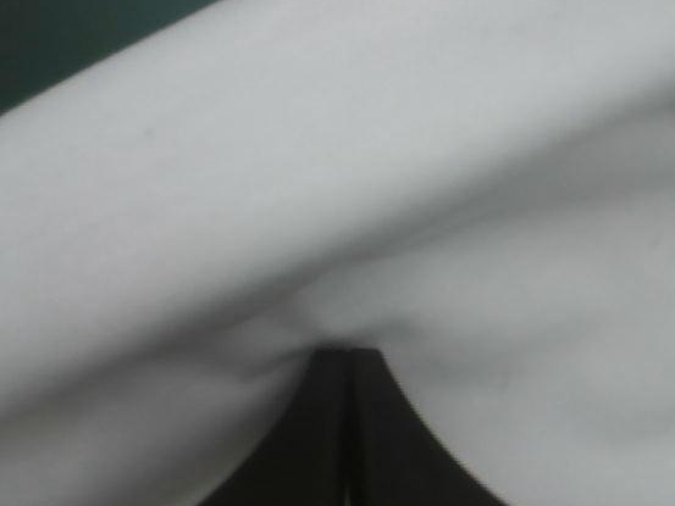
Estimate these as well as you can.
Where along the depth axis is the T-shirt at (327, 155), counting from the camera? 104mm
Where along the depth axis is the spot at pixel (498, 238), counting from the camera? 123mm
Where along the depth axis is the spot at pixel (490, 395), counting from the camera? 126mm
Where along the depth axis is the spot at pixel (542, 306), counting from the camera? 124mm
Where along the depth axis is the spot at pixel (579, 223), counting from the camera? 125mm
Where along the depth axis is the spot at pixel (11, 20), counting from the camera? 129mm
Estimate the camera's range to the spot at pixel (112, 452). 112mm
At what distance from the camera does the spot at pixel (606, 328) appear? 126mm
